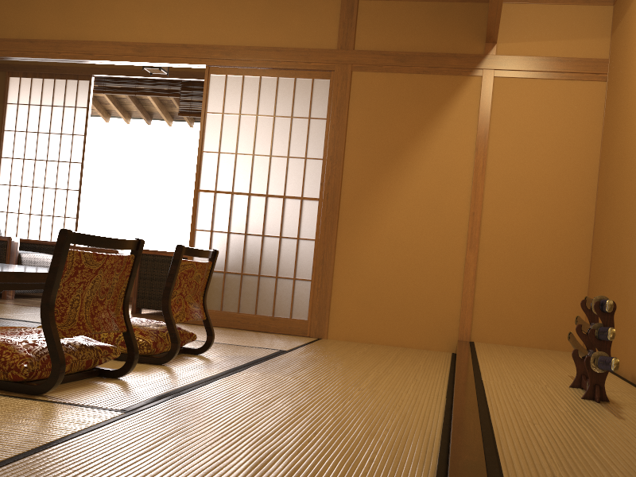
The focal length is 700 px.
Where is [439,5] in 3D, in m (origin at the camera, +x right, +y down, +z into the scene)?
(0.86, -1.64, 5.03)

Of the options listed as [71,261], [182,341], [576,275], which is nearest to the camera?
[71,261]

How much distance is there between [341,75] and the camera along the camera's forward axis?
5126 millimetres

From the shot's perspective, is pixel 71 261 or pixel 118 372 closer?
pixel 71 261

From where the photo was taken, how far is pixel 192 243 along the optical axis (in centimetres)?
531

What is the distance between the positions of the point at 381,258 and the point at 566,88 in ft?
5.62

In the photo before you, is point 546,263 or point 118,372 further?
point 546,263

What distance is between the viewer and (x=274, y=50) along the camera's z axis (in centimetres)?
523

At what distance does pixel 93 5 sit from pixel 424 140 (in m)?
2.78

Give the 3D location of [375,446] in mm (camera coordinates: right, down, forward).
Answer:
(165, 594, 1991)

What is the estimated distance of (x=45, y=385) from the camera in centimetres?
227

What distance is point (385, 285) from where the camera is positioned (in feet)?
16.3

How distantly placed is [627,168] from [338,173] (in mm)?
1980

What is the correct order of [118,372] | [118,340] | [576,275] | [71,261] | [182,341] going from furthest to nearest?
[576,275], [182,341], [118,340], [118,372], [71,261]

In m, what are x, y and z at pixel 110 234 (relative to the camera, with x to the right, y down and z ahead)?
(-4.06, -0.06, 13.89)

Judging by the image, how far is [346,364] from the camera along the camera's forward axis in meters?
3.74

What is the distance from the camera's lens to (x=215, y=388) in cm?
270

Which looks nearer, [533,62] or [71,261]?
[71,261]

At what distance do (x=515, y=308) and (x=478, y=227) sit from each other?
61cm

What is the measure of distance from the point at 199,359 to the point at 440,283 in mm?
2067

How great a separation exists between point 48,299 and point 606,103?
152 inches

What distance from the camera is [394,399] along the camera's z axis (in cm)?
279

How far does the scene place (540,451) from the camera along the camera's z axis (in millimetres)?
1691
